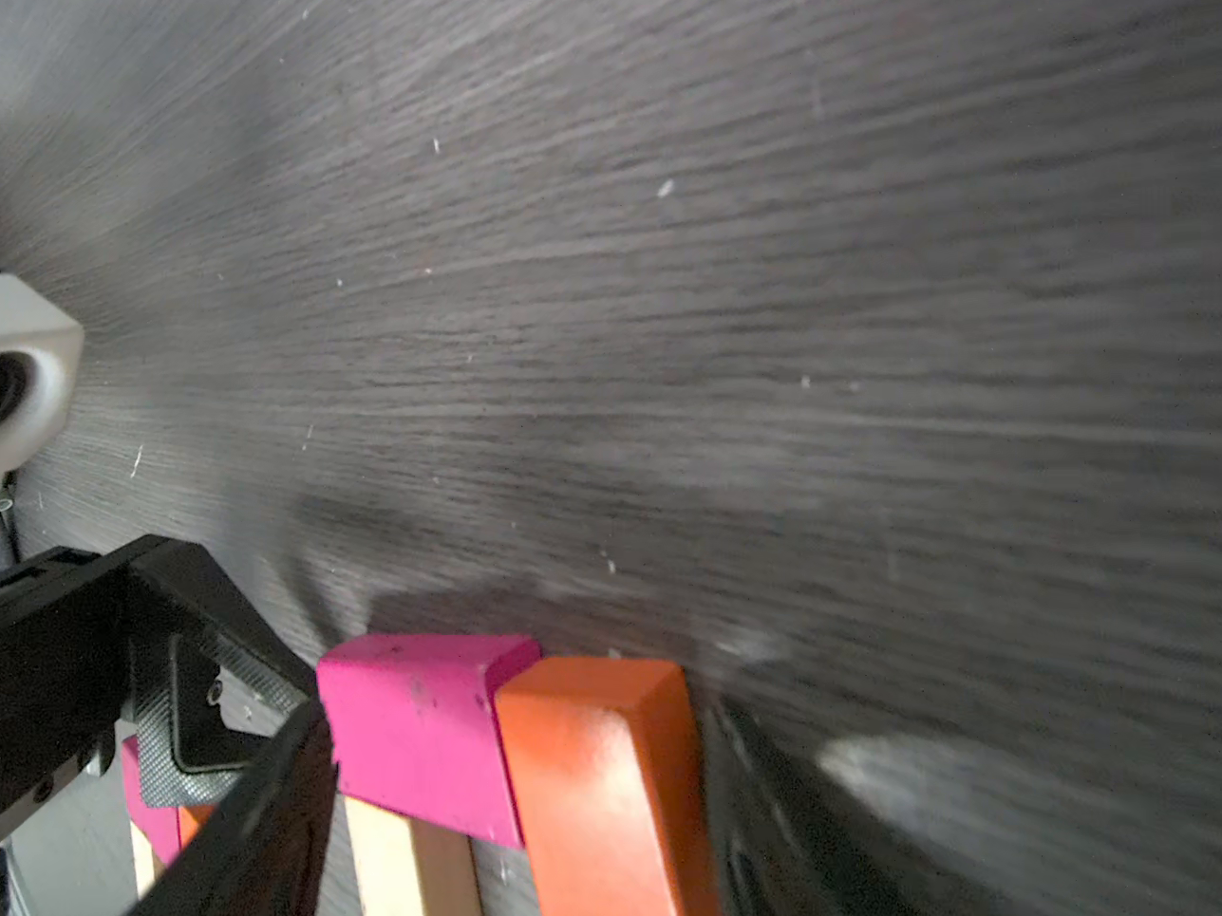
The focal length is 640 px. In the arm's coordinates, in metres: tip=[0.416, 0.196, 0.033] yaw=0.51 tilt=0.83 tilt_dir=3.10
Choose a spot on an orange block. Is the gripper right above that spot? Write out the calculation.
Orange block: at (598, 776)
Where the gripper would land: (551, 719)
Error right in the picture ≈ 0.009 m
Error up in the picture ≈ -0.005 m
Picture right, in the arm's axes = (cos(yaw), sin(yaw)) = (cos(0.51), sin(0.51)) = (0.873, 0.488)
Picture up, in the arm's axes = (-sin(yaw), cos(yaw)) = (-0.488, 0.873)
Move = error right · picture right + error up · picture up = 0.009 · (0.873, 0.488) + (-0.005) · (-0.488, 0.873) = (0.010, 0.000) m
New position = tip + move = (0.416, 0.196) + (0.010, 0.000) = (0.426, 0.196) m
Length of the move = √(0.010² + 0.000²) = 0.010 m
Lined up (within 0.02 m)? 0.010 < 0.02, so yes
